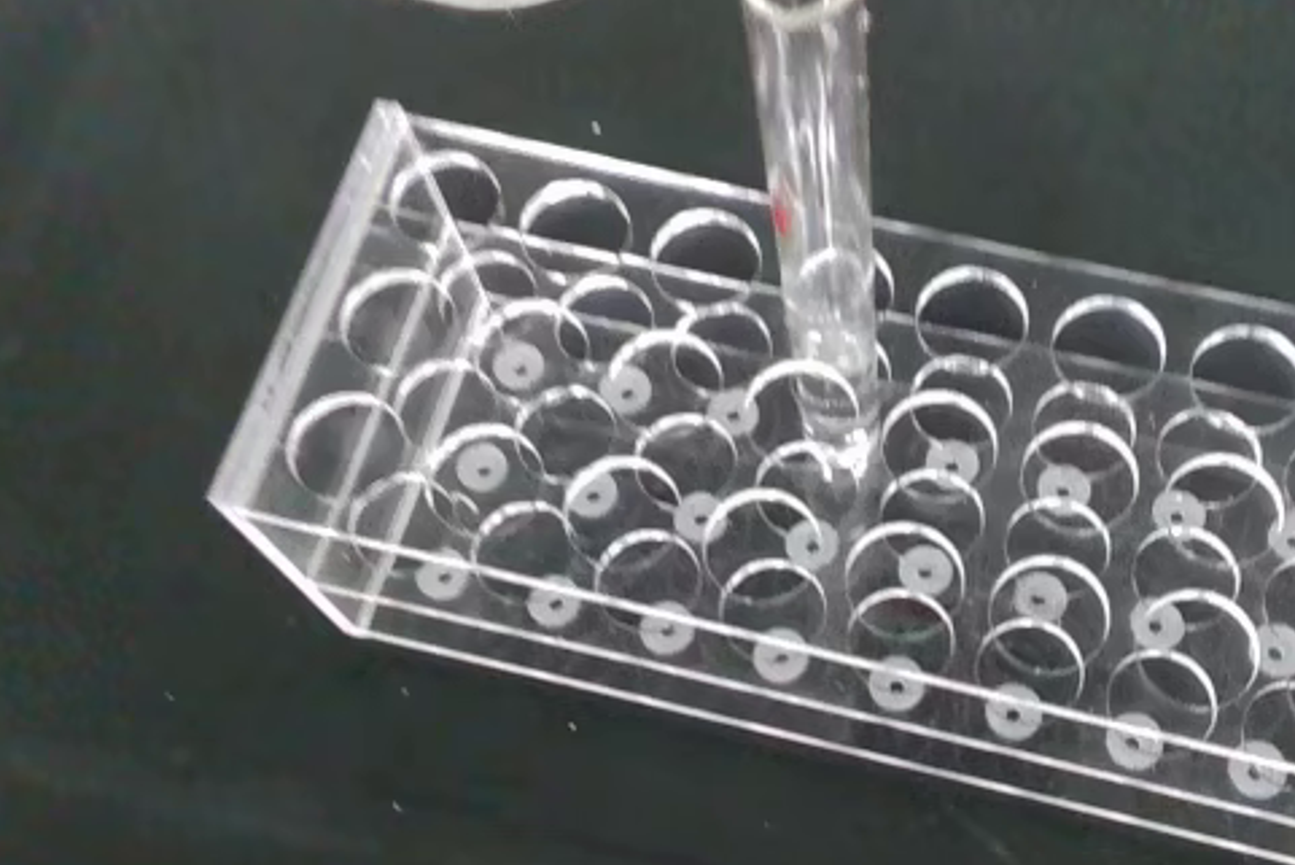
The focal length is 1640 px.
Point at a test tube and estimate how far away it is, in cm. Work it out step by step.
Position in the image: (811, 184)
Opposite edges: (771, 206), (871, 196)
Span in pixels = sqrt((871 - 771)**2 + (206 - 196)**2) = 100 px
True span ~ 1.5 cm
Distance = focal length * true span / span in pixels = 1640 * 1.5 / 100 = 24.6 cm
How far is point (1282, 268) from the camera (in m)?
0.365
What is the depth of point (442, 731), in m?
0.328
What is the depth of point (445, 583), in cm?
33.5
